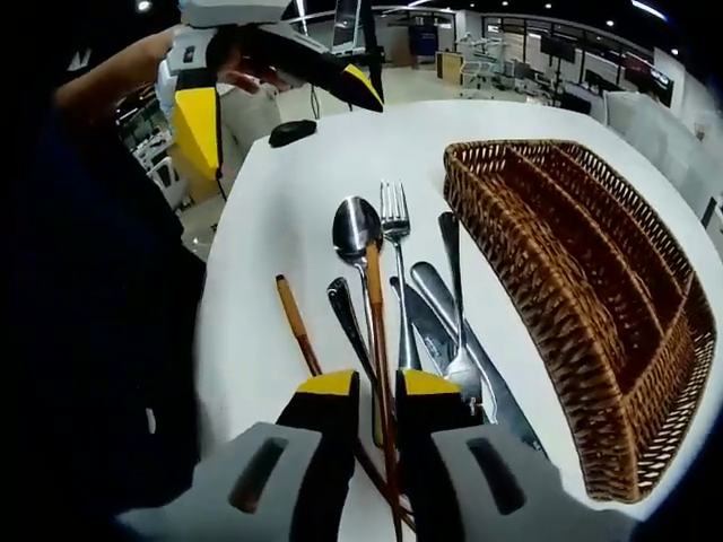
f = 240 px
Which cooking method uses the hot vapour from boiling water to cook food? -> Steaming
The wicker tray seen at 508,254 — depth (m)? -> 0.151
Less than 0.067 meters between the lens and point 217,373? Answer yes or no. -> no
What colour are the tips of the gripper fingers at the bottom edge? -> The gripper fingertips are yellow.
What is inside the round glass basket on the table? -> The basket is woven wicker rather than glass, and its compartments look empty.
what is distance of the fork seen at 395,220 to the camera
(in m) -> 0.221
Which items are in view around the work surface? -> Cutlery, chopsticks, a divided basket, a table and grippers
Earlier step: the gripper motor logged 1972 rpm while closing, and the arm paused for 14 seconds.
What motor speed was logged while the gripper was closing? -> 1972 rpm
